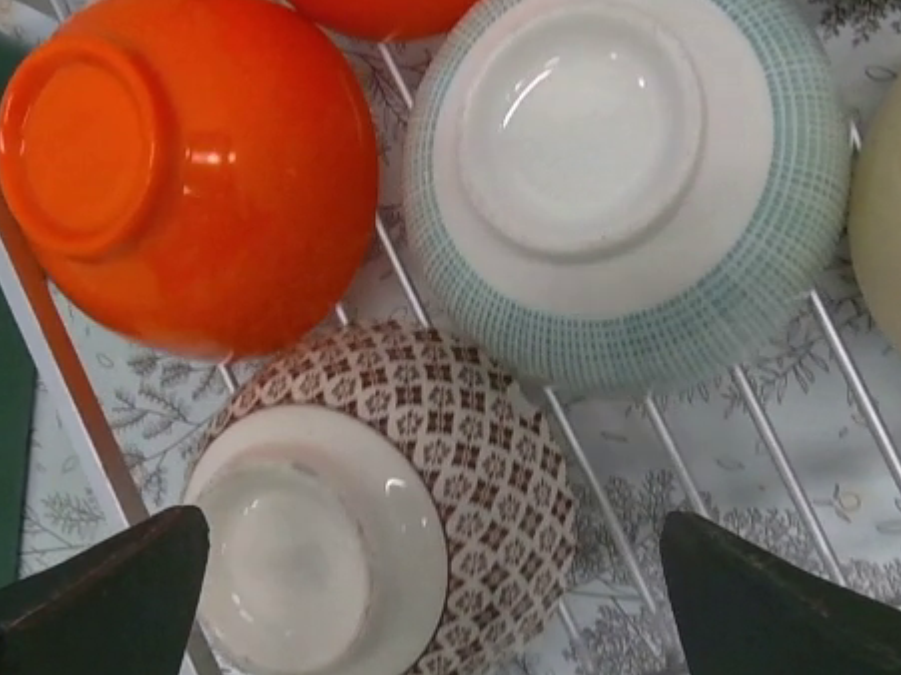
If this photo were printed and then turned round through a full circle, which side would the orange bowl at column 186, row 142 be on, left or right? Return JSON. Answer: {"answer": "left"}
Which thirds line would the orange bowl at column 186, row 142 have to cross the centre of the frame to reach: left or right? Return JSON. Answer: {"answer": "right"}
